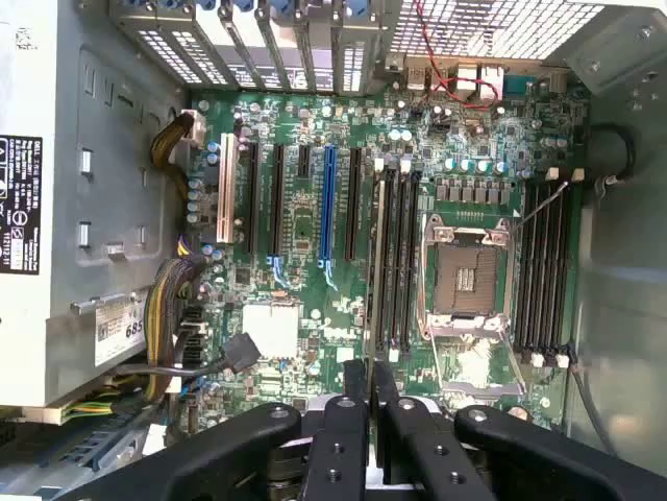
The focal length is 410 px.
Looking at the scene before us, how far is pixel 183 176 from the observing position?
32.4 cm

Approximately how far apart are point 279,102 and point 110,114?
0.13 metres

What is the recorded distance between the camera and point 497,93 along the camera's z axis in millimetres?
297

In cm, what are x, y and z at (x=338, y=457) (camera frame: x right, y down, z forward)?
(0.1, 4.1, 8.3)

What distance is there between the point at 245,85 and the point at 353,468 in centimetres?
30.3

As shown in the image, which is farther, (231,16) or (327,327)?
(327,327)

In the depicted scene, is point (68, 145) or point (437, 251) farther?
point (437, 251)

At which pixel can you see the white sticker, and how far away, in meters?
(120, 328), 0.257 meters

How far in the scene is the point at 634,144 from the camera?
0.28 meters

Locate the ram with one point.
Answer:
(374, 262)

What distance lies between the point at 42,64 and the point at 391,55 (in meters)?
0.21

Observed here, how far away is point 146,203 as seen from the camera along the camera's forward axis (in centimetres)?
28.1

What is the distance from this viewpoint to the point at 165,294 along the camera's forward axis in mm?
254

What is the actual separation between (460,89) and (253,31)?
0.501 feet

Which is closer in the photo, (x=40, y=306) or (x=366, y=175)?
(x=40, y=306)

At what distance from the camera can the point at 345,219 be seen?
33.2cm

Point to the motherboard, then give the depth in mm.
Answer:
[302, 230], 333 mm

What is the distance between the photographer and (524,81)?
319 millimetres

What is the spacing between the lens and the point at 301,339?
33.6cm

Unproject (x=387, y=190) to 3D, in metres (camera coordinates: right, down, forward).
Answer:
(0.044, -0.052, 0.328)
